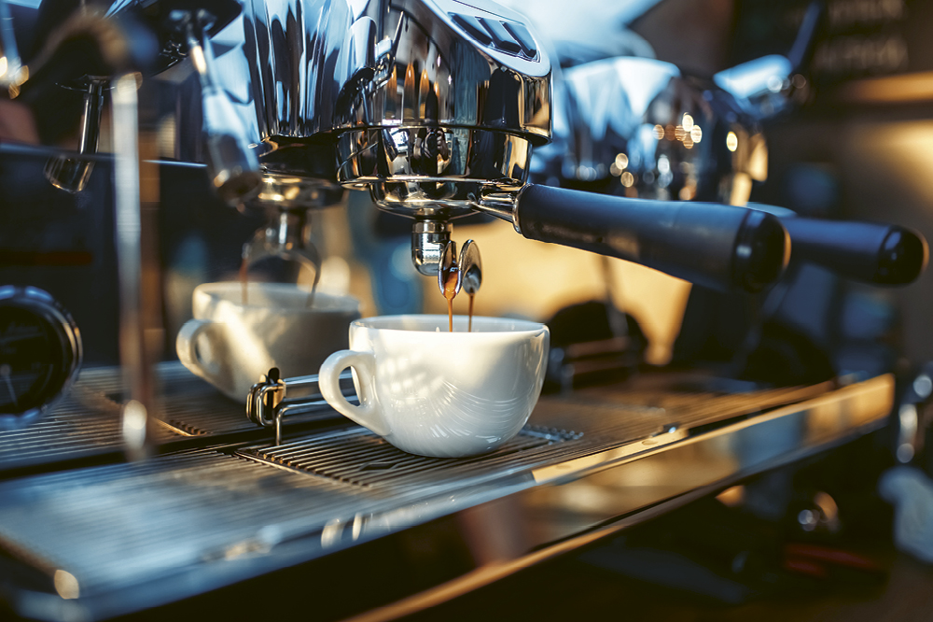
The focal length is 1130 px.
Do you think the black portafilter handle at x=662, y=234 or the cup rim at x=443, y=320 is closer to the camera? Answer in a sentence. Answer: Of the black portafilter handle at x=662, y=234 and the cup rim at x=443, y=320, the shallower in depth is the black portafilter handle.
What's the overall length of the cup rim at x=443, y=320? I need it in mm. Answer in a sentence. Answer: The physical length of the cup rim at x=443, y=320 comes to roughly 92 mm.
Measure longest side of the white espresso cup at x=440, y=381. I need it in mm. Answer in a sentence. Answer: At its longest, the white espresso cup at x=440, y=381 measures roughly 96 mm.
